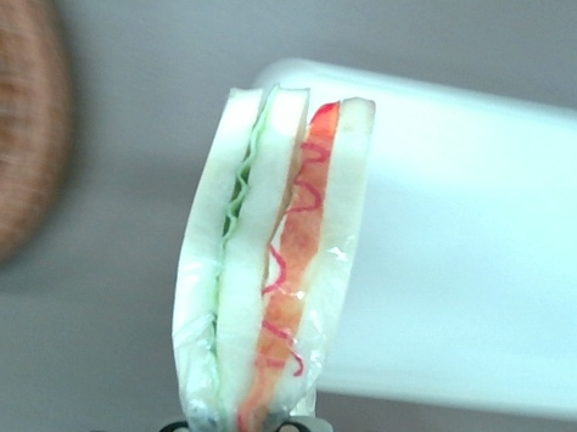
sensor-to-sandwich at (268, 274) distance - 0.126 m
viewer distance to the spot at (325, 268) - 0.127 m
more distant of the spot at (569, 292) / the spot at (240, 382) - the spot at (569, 292)
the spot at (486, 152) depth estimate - 0.368 m
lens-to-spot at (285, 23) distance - 0.337 m
